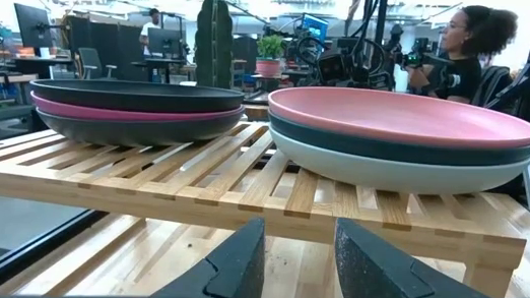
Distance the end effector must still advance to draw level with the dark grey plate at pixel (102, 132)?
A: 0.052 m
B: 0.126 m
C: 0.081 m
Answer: B
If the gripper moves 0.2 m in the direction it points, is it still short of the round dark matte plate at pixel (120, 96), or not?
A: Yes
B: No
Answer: B
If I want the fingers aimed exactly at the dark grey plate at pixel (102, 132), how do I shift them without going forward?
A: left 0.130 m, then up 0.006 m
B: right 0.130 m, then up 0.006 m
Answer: A
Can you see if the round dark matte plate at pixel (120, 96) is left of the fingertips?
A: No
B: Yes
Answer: B
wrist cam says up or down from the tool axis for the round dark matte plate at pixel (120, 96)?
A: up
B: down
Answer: A
